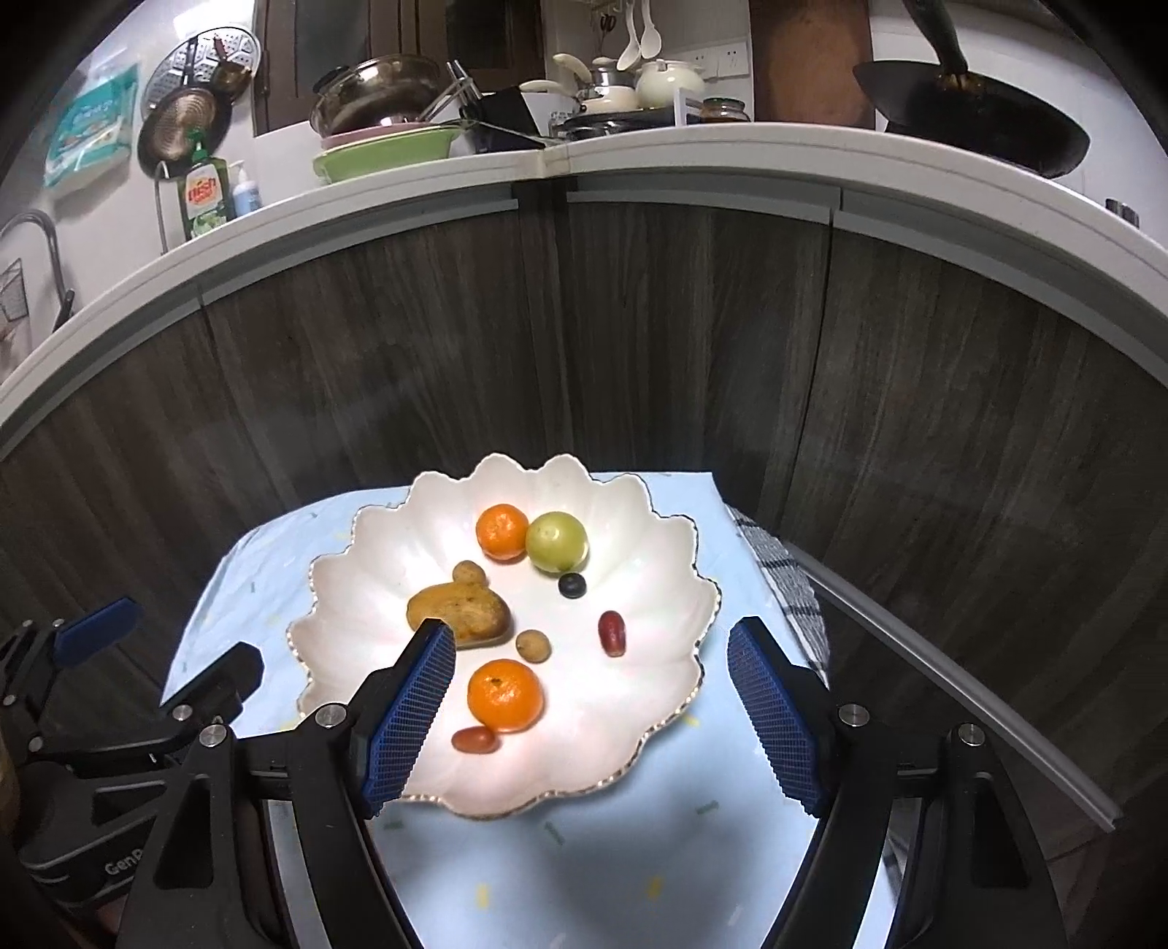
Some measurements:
how wide the green fruit is?
4.7 cm
If I'm looking through this camera, how far away is the white scalloped bowl?
26.8 cm
Roughly how far is the green fruit at (x=557, y=542) from the white scalloped bowl at (x=602, y=707) in the actual scene?
12.6 cm
